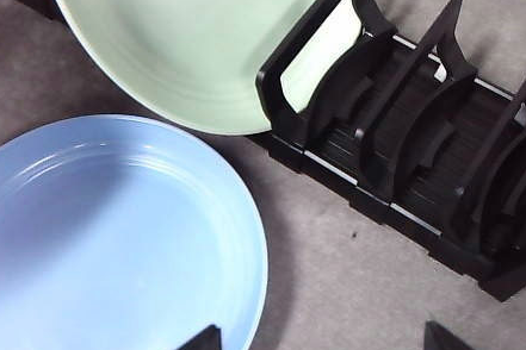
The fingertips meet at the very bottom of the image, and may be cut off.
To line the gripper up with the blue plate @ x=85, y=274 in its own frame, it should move 137 mm to the left and 75 mm down.
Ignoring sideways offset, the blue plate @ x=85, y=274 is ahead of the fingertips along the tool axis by 176 mm.
